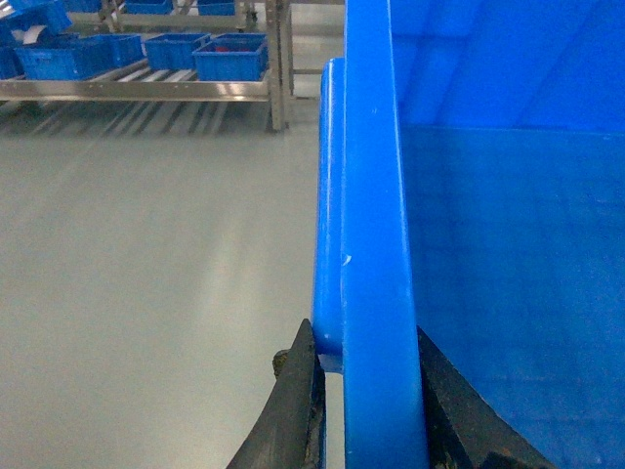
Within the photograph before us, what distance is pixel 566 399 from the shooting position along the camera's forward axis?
224 mm

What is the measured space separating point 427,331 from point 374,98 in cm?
16.9

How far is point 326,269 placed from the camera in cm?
9.4

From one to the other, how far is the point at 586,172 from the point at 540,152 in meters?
0.035

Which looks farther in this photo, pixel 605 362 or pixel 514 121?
pixel 514 121

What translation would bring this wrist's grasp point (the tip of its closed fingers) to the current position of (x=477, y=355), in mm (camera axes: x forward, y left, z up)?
(131, -83, -43)

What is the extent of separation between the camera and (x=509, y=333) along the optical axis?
239mm

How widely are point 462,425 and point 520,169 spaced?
26.7 centimetres

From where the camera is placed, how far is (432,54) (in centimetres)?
23.5

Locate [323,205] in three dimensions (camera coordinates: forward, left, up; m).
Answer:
(0.105, -0.001, 0.010)

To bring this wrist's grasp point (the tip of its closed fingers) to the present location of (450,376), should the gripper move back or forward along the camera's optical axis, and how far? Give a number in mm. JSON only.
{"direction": "back", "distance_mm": 25}

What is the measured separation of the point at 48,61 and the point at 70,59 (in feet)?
0.389

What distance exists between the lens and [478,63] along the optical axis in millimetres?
243

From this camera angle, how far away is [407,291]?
8.0cm

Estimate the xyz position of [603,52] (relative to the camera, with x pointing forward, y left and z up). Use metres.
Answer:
(0.234, -0.167, 0.114)

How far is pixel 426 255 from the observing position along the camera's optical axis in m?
0.261

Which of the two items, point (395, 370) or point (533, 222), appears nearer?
point (395, 370)

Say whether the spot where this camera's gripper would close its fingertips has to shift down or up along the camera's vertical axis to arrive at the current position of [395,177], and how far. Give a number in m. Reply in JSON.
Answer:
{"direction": "up", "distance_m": 0.038}

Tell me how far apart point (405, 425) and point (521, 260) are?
0.227 meters

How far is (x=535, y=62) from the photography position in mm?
243

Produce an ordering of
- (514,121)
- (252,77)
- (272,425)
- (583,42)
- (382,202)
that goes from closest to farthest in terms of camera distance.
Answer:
(272,425) → (382,202) → (583,42) → (514,121) → (252,77)

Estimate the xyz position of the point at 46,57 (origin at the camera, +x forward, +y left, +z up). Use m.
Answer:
(1.990, 1.386, 0.941)

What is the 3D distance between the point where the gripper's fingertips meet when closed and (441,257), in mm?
176

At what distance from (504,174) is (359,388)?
10.24 inches

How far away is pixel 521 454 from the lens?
61 millimetres

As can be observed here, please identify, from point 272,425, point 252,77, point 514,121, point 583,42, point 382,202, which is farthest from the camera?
point 252,77

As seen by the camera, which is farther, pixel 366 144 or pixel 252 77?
pixel 252 77
